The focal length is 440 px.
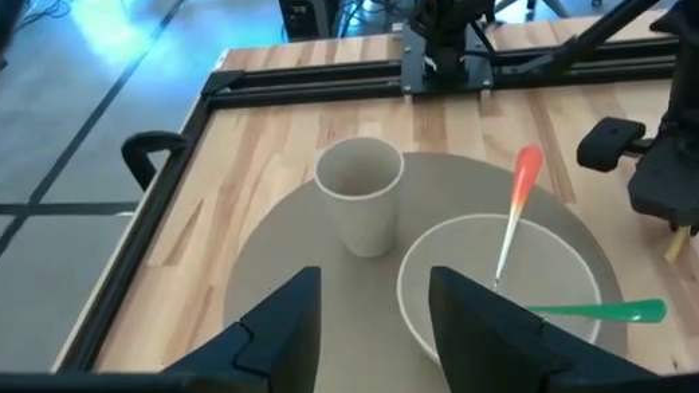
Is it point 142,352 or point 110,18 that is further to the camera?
point 110,18

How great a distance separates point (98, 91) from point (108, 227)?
4.037ft

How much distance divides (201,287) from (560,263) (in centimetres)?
35.9

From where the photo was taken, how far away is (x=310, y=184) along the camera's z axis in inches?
21.91

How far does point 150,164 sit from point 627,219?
60.7cm

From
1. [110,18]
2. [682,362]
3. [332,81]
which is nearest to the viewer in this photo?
[682,362]

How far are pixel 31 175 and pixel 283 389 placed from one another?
260.4 cm

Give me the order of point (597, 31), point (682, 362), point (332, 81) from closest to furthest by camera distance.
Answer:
point (682, 362) → point (597, 31) → point (332, 81)

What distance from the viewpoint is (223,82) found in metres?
0.72

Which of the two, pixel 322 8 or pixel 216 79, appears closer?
pixel 216 79

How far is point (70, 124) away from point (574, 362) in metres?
2.87

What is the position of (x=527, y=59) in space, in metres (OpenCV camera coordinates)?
(0.259, -0.199, 0.645)

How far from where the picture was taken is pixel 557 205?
0.48m

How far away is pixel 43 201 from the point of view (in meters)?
1.97

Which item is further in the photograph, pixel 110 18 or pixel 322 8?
pixel 110 18

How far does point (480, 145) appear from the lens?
1.847ft

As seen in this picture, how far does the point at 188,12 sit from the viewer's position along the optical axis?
3195 mm

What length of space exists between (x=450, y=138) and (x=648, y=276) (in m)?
0.27

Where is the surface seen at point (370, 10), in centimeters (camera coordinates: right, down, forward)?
(12.2, -108.6, 257.3)

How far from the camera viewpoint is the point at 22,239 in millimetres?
1819

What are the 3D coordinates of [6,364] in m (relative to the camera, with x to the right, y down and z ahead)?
(-1.172, 0.572, 1.413)

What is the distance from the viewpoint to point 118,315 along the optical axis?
0.46 metres

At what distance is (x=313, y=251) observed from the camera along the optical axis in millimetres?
483
